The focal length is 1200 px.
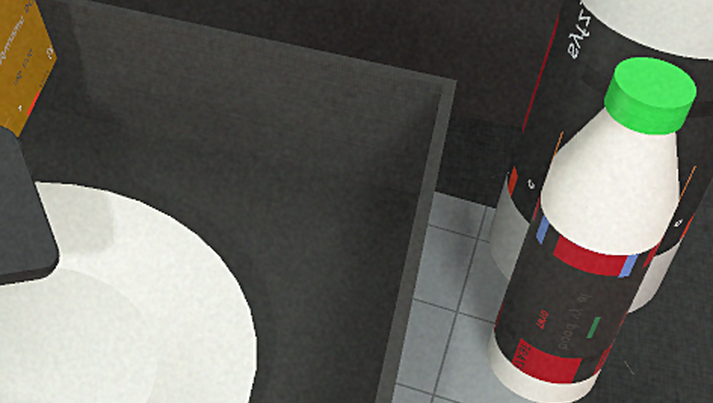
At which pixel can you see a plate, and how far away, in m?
[50, 385], 0.502 m

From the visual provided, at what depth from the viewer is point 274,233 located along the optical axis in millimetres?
594

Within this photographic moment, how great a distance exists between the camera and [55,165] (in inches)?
23.87

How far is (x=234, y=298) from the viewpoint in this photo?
1.759ft

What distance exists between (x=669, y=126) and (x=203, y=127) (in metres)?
0.262

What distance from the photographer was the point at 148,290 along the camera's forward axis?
54.5cm

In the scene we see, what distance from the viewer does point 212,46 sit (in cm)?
59.0

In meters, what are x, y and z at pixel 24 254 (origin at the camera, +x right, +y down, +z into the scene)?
(-0.137, 0.022, 0.487)

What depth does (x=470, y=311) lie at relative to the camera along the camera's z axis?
0.580 m

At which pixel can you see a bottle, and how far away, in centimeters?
(592, 236), 47.5 centimeters

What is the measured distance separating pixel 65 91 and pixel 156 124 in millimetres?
51

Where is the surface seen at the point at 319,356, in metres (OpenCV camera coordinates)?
(-0.017, 0.070, 0.541)

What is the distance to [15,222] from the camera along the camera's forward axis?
492mm

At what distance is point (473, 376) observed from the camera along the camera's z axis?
0.551 metres
